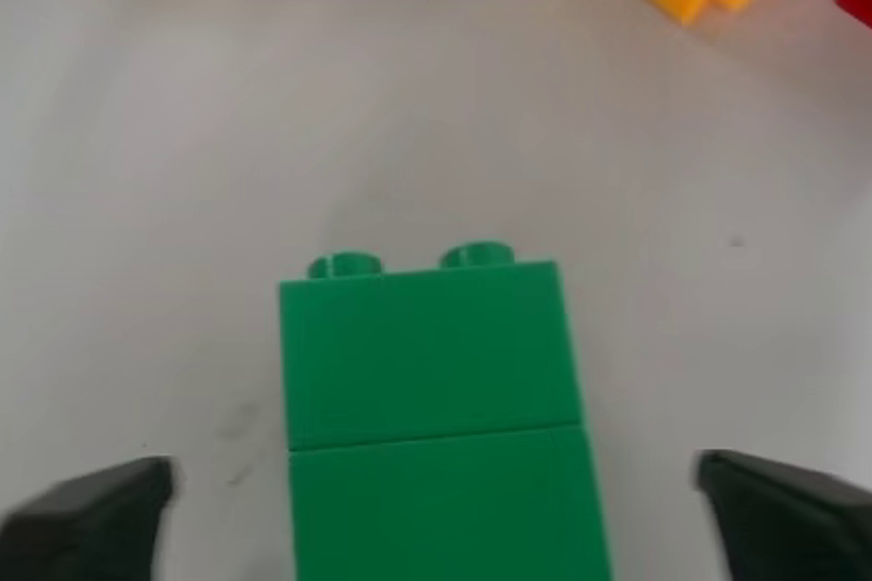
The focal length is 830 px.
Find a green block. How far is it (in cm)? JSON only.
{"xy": [477, 527], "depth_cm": 9.3}
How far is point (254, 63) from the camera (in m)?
0.136
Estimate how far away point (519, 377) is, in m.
0.098
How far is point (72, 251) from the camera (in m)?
0.127
